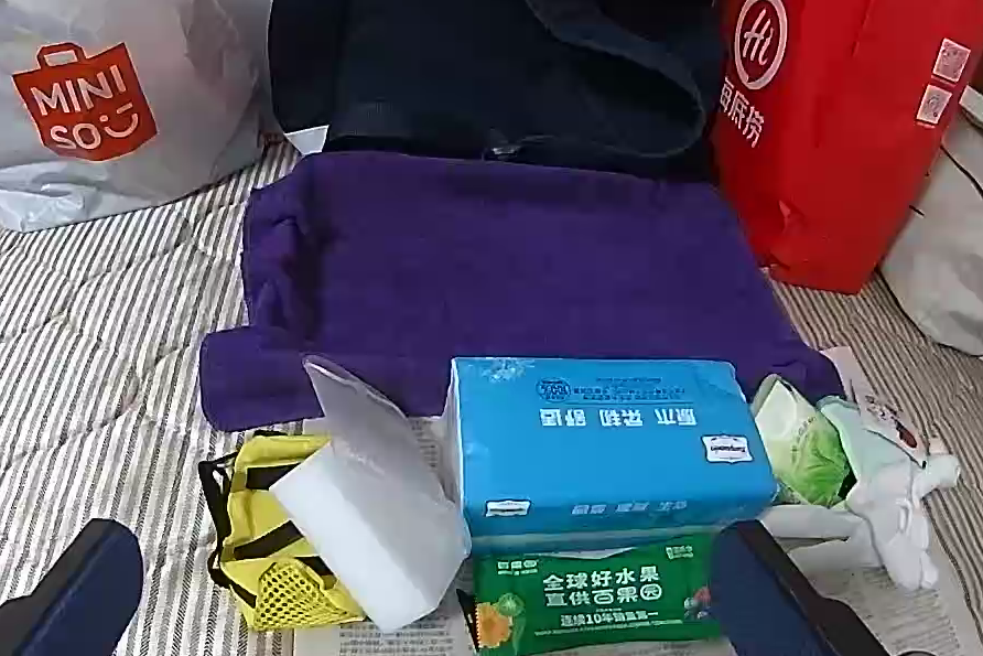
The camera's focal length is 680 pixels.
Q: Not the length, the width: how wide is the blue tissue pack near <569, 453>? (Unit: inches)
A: Around 3.6 in.
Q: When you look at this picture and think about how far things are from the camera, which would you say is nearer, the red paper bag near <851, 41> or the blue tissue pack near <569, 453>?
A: The blue tissue pack.
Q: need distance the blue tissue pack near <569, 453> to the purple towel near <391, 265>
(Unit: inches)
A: Around 8.4 in.
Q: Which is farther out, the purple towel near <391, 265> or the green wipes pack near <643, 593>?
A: The purple towel.
